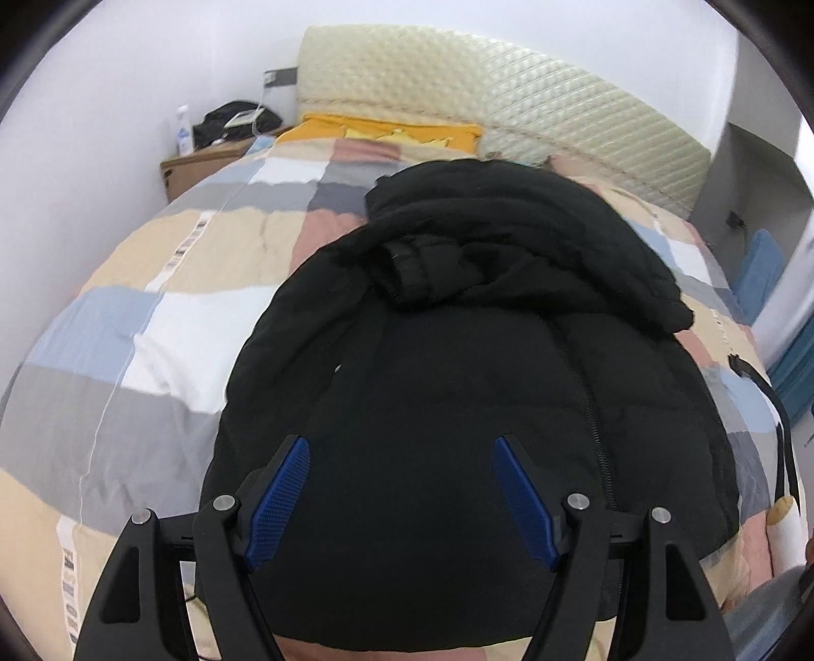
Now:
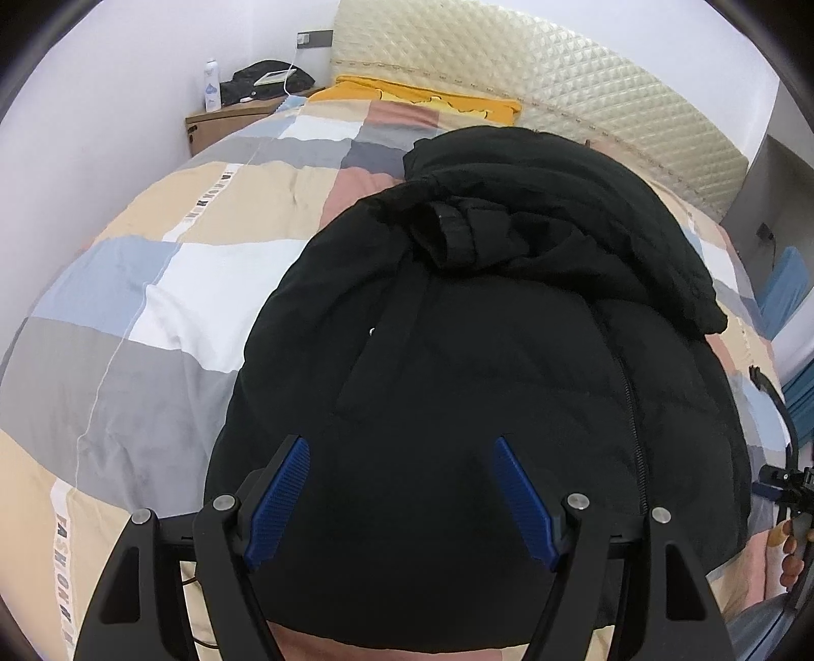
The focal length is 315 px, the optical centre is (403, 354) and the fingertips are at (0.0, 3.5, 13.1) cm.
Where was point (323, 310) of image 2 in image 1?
[292, 353]
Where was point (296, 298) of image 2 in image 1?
[268, 343]
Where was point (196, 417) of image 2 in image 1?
[186, 453]
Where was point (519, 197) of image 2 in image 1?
[469, 228]
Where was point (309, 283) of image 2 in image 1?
[279, 329]
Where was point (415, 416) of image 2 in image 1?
[376, 441]
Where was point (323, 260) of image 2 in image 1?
[290, 307]
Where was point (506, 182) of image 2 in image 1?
[456, 216]
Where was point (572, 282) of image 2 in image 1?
[527, 303]
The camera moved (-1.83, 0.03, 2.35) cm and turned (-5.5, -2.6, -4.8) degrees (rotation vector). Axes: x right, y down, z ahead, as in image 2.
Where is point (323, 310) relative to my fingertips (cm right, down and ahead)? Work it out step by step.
In image 1: (292, 353)
Lens distortion: too large to triangulate
Estimated depth ≈ 21.1 cm
Right of the camera ≈ -5.5 cm
Down from the camera ≈ -3.0 cm
From the fingertips = (right, down, depth) - fingertips = (-5.5, -3.0, 21.1) - (0.0, 3.5, 13.1) = (-5.5, -6.5, 8.0) cm
Between the fingers? no
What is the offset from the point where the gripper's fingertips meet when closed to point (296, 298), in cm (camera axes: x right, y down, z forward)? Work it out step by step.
In image 1: (268, 343)
Lens distortion: too large to triangulate
Estimated depth ≈ 21.0 cm
Right of the camera ≈ -7.5 cm
Down from the camera ≈ -4.0 cm
From the fingertips = (right, down, depth) - fingertips = (-7.5, -4.0, 21.0) - (0.0, 3.5, 13.1) = (-7.5, -7.5, 7.9) cm
Between the fingers? no
